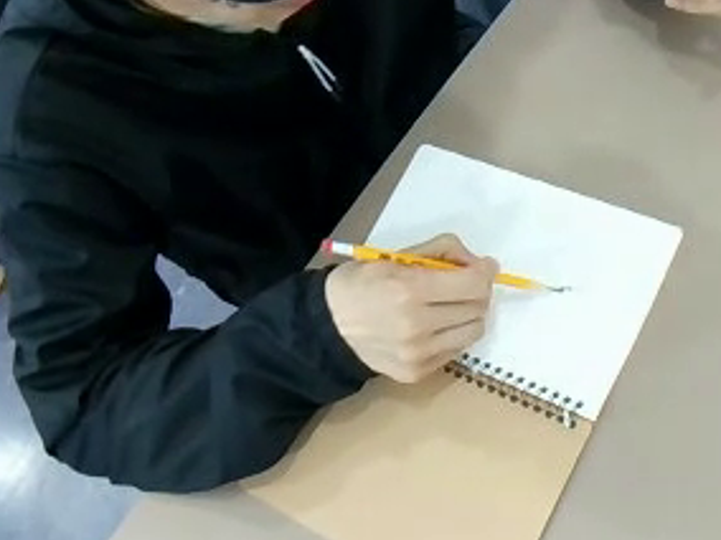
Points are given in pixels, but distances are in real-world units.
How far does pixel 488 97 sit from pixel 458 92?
26mm

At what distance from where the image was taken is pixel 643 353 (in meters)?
0.55

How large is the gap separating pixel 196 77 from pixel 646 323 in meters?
0.35

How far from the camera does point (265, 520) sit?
613 millimetres

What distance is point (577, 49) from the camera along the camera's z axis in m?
0.65

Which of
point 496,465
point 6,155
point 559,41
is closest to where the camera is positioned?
point 496,465

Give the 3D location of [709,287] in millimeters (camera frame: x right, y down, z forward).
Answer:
(217, 11, 544)

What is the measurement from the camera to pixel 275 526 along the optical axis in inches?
23.96

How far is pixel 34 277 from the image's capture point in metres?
0.62

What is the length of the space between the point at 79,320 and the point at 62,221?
7.0 cm

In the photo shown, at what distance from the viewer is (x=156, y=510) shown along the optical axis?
65.3 cm

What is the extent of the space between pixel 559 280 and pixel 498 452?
120 millimetres

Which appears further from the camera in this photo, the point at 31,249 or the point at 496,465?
the point at 31,249

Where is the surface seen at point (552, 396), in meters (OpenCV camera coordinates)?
(0.118, 0.079, 0.559)

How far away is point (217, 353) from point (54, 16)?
25.4 cm

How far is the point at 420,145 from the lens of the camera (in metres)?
0.68

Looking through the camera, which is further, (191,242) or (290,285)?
(191,242)

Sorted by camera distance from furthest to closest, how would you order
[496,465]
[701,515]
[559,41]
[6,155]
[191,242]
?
[191,242]
[559,41]
[6,155]
[496,465]
[701,515]

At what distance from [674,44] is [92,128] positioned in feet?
1.36

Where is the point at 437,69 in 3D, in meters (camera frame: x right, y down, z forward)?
(0.064, -0.172, 0.772)

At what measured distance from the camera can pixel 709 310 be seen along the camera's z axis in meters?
0.54

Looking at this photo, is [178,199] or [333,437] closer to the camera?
[333,437]

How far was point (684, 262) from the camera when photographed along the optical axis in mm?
558
